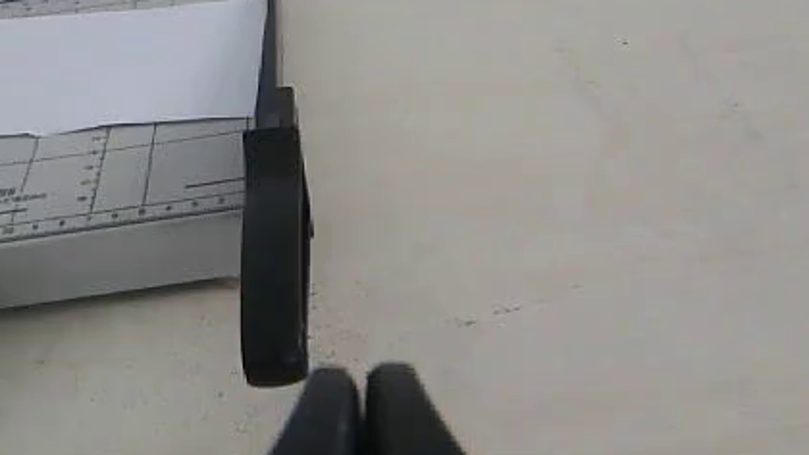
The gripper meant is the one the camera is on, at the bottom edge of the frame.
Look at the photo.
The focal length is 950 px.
How far apart are the fingertips and the paper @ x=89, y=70? Answer in cm. Roughly is fine.

36

Tell me if the tool tip is pointed at the cutter blade with no more than 3 centimetres of miss.

no

How far away along the pointing direction is the cutter blade from the gripper fingertips? Answer in cm. Roughly is fine.

16

